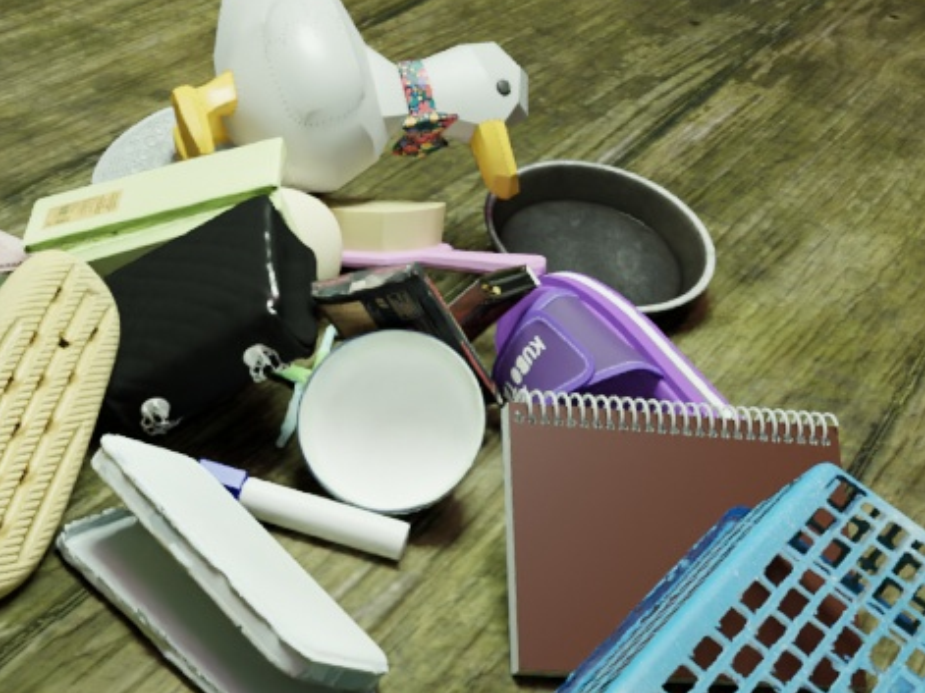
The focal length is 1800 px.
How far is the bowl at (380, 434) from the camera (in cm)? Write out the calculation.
Edges: (297, 422), (487, 422)
Actual size parallel to the image plane ≈ 12.0 cm
Size in pixels = 487 - 297 = 190 px
Depth = focal length · actual size / size in pixels = 1800 · 12.0 / 190 = 113.7 cm
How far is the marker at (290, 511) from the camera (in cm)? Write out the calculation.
Edges: (198, 463), (409, 529)
Actual size parallel to the image plane ≈ 13.5 cm
Size in pixels = √((409 - 198)² + (529 - 463)²) = 221 px
Depth = focal length · actual size / size in pixels = 1800 · 13.5 / 221 = 110.0 cm
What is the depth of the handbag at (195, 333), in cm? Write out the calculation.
Edges: (269, 196), (100, 430)
Actual size parallel to the image plane ≈ 18.7 cm
Size in pixels = √((269 - 100)² + (430 - 196)²) = 289 px
Depth = focal length · actual size / size in pixels = 1800 · 18.7 / 289 = 116.5 cm
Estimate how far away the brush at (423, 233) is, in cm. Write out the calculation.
Edges: (342, 249), (545, 259)
Actual size parallel to the image plane ≈ 15.0 cm
Size in pixels = √((545 - 342)² + (259 - 249)²) = 203 px
Depth = focal length · actual size / size in pixels = 1800 · 15.0 / 203 = 133.0 cm
